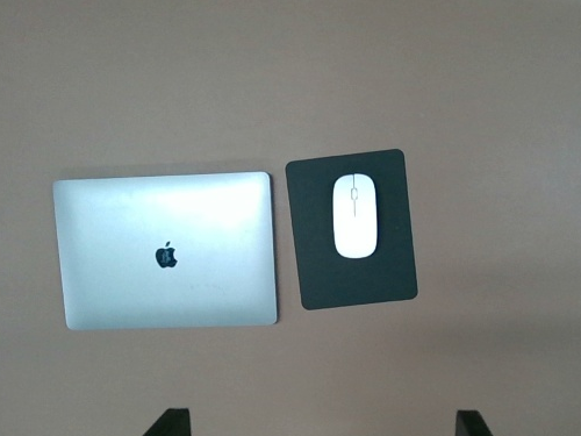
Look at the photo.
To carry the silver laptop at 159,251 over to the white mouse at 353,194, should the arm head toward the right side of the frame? yes
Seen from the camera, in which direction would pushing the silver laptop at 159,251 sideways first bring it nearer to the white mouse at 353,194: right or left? right
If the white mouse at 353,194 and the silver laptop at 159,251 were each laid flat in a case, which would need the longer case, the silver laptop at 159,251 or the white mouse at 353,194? the silver laptop
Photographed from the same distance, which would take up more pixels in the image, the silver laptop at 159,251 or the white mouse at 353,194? the silver laptop
